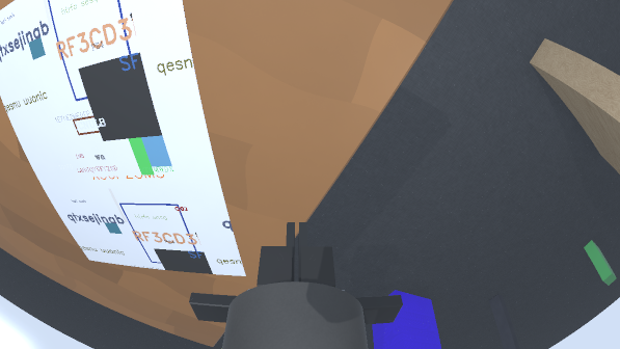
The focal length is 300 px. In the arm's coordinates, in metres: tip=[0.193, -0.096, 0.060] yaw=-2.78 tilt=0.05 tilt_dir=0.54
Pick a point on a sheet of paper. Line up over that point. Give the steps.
Sheet of paper: pixel (115, 129)
Going straight down, the gripper lands at: (301, 169)
Gap right in the image ~ -0.139 m
Gap up in the image ~ 0.033 m
Image right, in the arm's axes = (cos(yaw), sin(yaw)) = (cos(-2.78), sin(-2.78)) = (-0.935, -0.354)
Image up, in the arm's axes = (-sin(yaw), cos(yaw)) = (0.354, -0.935)
Move = gap right * image right + gap up * image up = -0.139 * (-0.935, -0.354) + 0.033 * (0.354, -0.935) = (0.142, 0.018) m
Target = tip + move = (0.193, -0.096) + (0.142, 0.018) = (0.335, -0.078) m
Length of the move = sqrt(0.142**2 + 0.018**2) = 0.143 m
Lined up already (within 0.02 m)? 0.143 >= 0.02, so no
